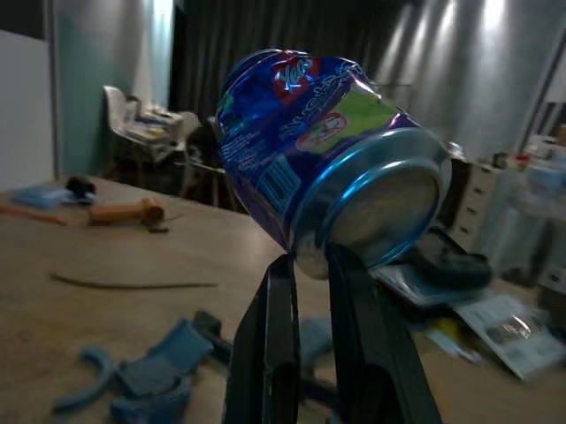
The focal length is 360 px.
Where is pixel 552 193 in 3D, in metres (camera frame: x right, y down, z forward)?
(0.385, -0.021, 0.512)

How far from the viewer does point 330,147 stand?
0.105 m

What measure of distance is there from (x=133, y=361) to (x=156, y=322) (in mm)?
74

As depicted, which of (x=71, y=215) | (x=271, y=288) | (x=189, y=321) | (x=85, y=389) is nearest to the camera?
(x=271, y=288)

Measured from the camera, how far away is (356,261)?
0.098 metres

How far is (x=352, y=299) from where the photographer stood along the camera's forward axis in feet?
0.264

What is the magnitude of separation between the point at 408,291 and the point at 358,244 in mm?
388

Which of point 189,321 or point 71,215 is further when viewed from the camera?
point 71,215

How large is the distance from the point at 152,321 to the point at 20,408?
13.5 centimetres

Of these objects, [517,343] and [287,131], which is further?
[517,343]

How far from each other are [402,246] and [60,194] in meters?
0.700

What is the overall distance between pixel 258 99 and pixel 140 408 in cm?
25.6

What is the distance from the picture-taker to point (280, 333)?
7.3 cm

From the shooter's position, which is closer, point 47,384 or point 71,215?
point 47,384

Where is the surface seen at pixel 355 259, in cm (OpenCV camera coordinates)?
(2.0, 1.4, 9.9)

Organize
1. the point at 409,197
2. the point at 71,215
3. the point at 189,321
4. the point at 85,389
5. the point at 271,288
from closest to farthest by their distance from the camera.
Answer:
the point at 271,288 < the point at 409,197 < the point at 85,389 < the point at 189,321 < the point at 71,215

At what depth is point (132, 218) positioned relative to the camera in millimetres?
622

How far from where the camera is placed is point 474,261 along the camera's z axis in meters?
0.497

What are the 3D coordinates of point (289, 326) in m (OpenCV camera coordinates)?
(0.001, 0.025, 0.076)

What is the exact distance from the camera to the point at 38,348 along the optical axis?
1.075ft

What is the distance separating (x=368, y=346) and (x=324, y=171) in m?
0.049

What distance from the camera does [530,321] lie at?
1.572ft

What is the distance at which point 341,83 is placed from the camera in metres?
0.127
